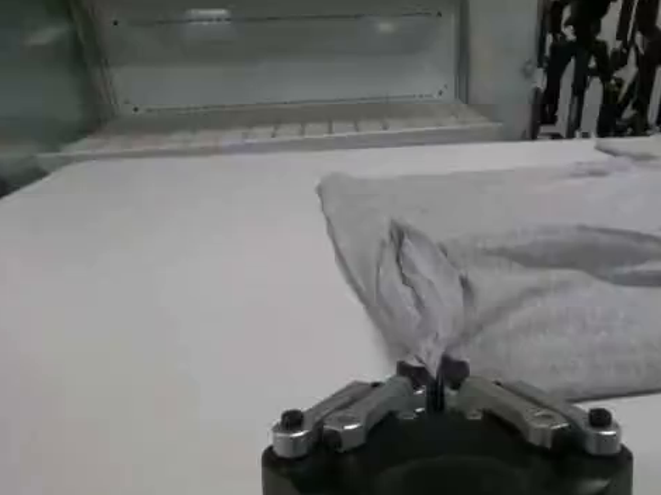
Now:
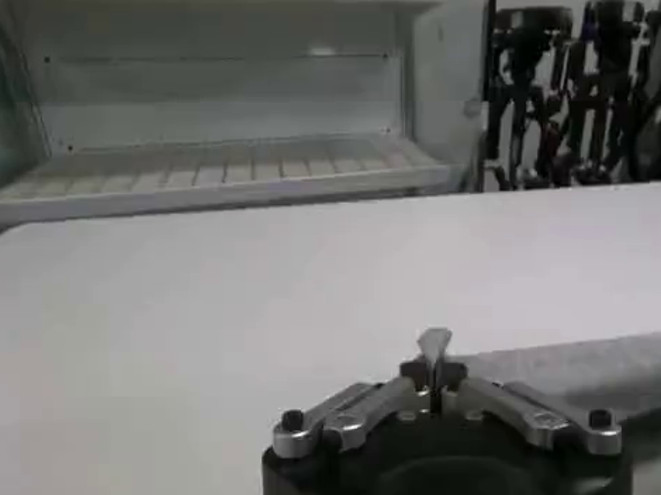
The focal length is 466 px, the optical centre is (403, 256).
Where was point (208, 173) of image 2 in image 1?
[261, 130]
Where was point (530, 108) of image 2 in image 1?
[593, 64]
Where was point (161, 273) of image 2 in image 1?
[200, 202]
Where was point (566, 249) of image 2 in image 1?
[619, 191]
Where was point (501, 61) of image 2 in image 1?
[563, 15]
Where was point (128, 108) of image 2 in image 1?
[189, 70]
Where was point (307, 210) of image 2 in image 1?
[349, 153]
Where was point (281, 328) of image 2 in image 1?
[309, 249]
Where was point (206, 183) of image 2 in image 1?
[257, 138]
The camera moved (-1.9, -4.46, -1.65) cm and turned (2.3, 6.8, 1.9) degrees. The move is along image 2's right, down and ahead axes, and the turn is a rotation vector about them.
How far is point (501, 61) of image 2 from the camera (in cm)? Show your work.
Match in image 1: (563, 15)
Lens distortion: small
Without the rotation = (563, 15) rotated by (-2.3, -6.8, -1.9) degrees = (494, 41)
Parallax in y = 41 − 61 = -20 px
Pixels from centre = 41 − 256 = -215 px
Depth = (focal length × move down − pixels from centre × move ahead) / parallax = (466 × (-4.46) − (-215) × (-1.65)) / (-20) = (-2078.36 − 354.75) / (-20) = -2433.11 / (-20) = 121.7 cm
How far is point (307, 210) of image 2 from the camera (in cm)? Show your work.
Match in image 1: (349, 153)
Lens distortion: small
Without the rotation = (349, 153) rotated by (-2.3, -6.8, -1.9) degrees = (289, 173)
Parallax in y = 173 − 210 = -37 px
Pixels from centre = 173 − 256 = -83 px
Depth = (focal length × move down − pixels from centre × move ahead) / parallax = (466 × (-4.46) − (-83) × (-1.65)) / (-37) = (-2078.36 − 136.95) / (-37) = -2215.31 / (-37) = 59.9 cm
